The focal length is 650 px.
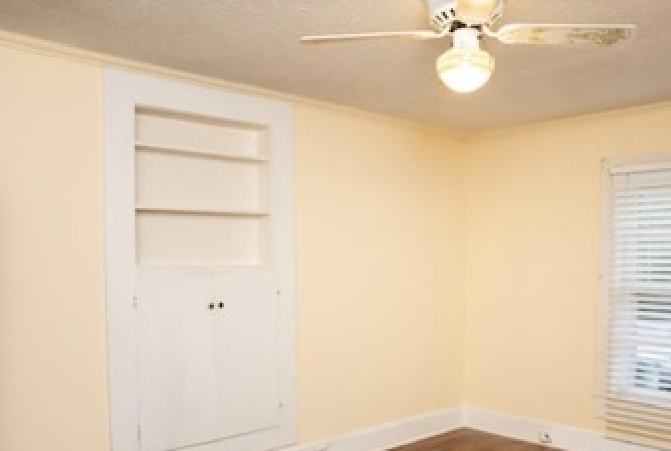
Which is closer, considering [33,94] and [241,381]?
[33,94]

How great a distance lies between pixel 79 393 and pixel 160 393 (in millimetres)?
417

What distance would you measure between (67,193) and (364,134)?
1978 millimetres

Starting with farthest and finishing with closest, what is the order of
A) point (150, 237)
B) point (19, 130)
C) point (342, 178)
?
point (342, 178) → point (150, 237) → point (19, 130)

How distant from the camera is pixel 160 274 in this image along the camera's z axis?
343cm

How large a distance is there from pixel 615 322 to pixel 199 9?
3097 mm

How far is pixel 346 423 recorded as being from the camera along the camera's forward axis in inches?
164

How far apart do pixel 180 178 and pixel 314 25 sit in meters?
1.28

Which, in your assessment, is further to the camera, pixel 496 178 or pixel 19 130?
pixel 496 178

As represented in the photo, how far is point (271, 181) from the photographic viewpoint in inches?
153

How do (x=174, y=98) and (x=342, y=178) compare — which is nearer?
(x=174, y=98)

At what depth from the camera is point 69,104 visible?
3.17 m

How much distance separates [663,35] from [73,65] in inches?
104

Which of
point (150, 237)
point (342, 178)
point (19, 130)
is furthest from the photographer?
point (342, 178)

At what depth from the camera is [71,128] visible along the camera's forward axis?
3.17 m

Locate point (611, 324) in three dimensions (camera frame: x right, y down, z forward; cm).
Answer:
(179, 65, 411)

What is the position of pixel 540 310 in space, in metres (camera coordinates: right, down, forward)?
(1.46, 0.61, 4.53)

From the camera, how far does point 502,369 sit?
15.5 ft

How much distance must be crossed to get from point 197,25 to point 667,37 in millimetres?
2019

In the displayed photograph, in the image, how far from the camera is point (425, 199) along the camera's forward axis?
4783mm

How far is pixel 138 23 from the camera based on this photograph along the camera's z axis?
9.38 ft

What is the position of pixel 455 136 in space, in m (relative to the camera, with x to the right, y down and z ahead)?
(0.92, -0.66, 5.03)

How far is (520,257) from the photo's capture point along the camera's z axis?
4696 mm
